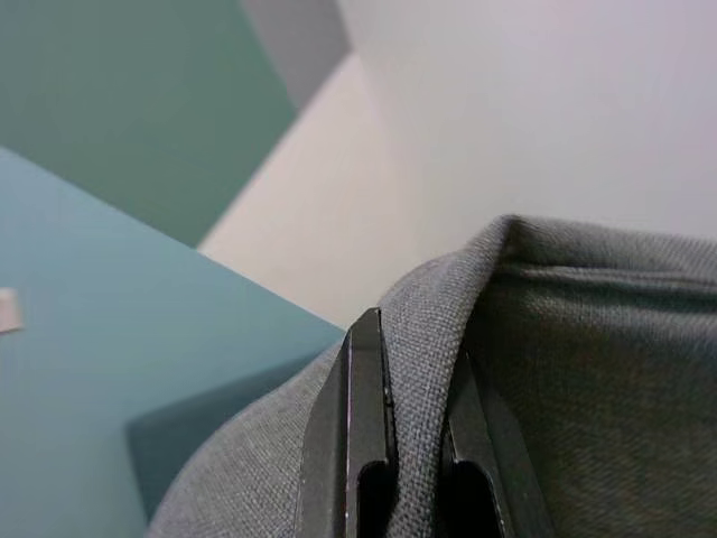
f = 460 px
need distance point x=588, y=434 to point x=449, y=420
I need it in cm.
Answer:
4.0
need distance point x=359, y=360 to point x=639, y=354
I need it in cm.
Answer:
5.6
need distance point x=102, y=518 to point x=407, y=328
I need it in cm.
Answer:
96.6
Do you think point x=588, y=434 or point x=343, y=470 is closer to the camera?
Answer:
point x=343, y=470
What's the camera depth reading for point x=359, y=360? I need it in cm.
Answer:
8.3
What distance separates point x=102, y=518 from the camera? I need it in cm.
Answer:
80.7
